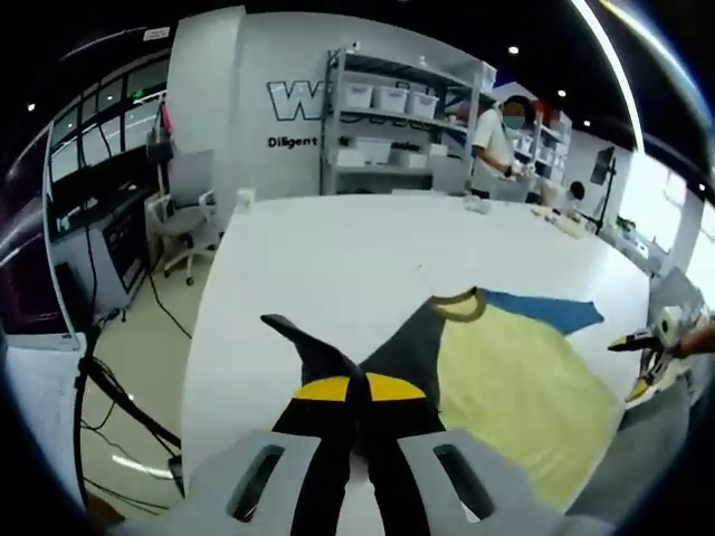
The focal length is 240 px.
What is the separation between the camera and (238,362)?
0.288 meters

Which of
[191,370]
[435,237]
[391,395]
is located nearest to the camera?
[391,395]

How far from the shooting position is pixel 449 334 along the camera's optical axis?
0.365 metres

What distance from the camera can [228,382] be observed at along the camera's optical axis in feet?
0.844

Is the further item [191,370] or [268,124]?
[268,124]

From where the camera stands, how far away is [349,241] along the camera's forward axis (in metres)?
0.628

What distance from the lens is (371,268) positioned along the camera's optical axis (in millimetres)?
524

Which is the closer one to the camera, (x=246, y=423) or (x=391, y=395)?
(x=391, y=395)

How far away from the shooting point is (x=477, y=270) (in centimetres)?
55.6

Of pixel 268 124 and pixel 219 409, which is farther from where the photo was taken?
pixel 268 124

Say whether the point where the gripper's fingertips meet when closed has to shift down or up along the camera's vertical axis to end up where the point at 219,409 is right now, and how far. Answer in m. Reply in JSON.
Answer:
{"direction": "down", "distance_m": 0.129}

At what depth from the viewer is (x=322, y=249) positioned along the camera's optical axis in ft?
1.901

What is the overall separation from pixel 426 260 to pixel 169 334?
1527 millimetres

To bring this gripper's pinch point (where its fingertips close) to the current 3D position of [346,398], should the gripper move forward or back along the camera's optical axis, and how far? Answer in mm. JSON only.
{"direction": "back", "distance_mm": 46}

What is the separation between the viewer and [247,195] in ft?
2.407

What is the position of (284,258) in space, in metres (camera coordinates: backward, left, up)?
(-0.530, 0.181, 0.020)

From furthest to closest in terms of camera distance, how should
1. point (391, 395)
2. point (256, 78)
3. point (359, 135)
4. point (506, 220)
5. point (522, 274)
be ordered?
point (359, 135) > point (256, 78) > point (506, 220) > point (522, 274) > point (391, 395)

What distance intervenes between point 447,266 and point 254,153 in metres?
2.338

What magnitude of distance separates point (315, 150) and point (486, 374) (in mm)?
2558

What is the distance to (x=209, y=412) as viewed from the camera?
0.212 m

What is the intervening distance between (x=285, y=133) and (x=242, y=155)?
500 millimetres

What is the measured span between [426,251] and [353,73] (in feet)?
8.077

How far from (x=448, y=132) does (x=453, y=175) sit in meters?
0.932

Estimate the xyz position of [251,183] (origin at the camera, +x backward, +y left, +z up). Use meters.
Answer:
(-2.232, 1.180, 0.892)

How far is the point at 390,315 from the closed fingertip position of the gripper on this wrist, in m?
0.286

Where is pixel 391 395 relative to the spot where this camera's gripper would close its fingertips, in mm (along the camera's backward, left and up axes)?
(44, -14, 2)

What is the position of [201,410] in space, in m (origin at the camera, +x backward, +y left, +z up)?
(-0.210, 0.206, -0.184)
